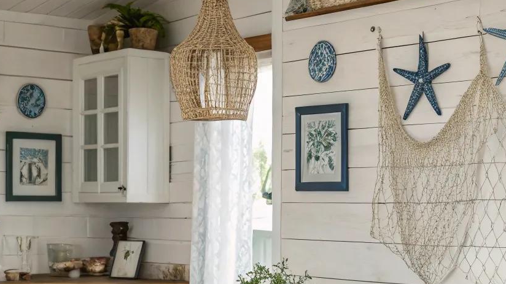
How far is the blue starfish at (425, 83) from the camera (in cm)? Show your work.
Edge pixels: (422, 35), (403, 120)
Real span: about 33.3 cm
Span in the image = sqrt((422 - 403)^2 + (120 - 35)^2) = 87 px
Focal length: about 950 px
Distance = focal length * real span / span in the image = 950 * 33.3 / 87 = 363.6 cm
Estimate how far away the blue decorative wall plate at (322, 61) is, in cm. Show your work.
Edge pixels: (322, 40), (322, 82)
Real span: about 18.2 cm
Span in the image = 82 - 40 = 42 px
Distance = focal length * real span / span in the image = 950 * 18.2 / 42 = 411.7 cm
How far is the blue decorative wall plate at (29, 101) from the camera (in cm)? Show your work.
Edge pixels: (31, 82), (31, 119)
Real span: about 21.5 cm
Span in the image = 119 - 82 = 37 px
Distance = focal length * real span / span in the image = 950 * 21.5 / 37 = 552.0 cm
